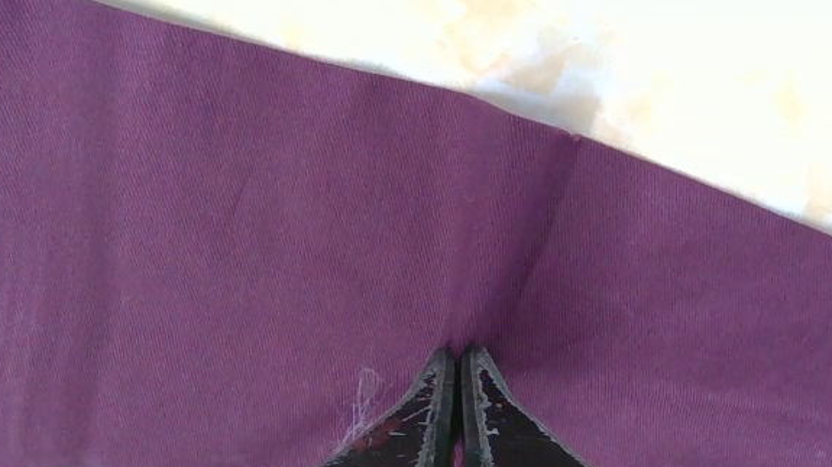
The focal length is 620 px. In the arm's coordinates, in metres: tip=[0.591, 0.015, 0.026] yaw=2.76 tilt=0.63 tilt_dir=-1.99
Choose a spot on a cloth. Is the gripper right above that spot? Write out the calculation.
Cloth: pixel (198, 221)
Where the gripper would land: (455, 361)
Offset right in the image ~ -0.056 m
Offset up in the image ~ 0.035 m
Image right, in the arm's axes = (cos(yaw), sin(yaw)) = (cos(2.76), sin(2.76)) = (-0.928, 0.372)
Image up, in the arm's axes = (-sin(yaw), cos(yaw)) = (-0.372, -0.928)
Move = offset right * image right + offset up * image up = -0.056 * (-0.928, 0.372) + 0.035 * (-0.372, -0.928) = (0.039, -0.053) m
New position = tip + move = (0.591, 0.015) + (0.039, -0.053) = (0.630, -0.038) m
Length of the move = sqrt(0.039**2 + (-0.053)**2) = 0.066 m
Lined up (within 0.02 m)? 0.066 >= 0.02, so no
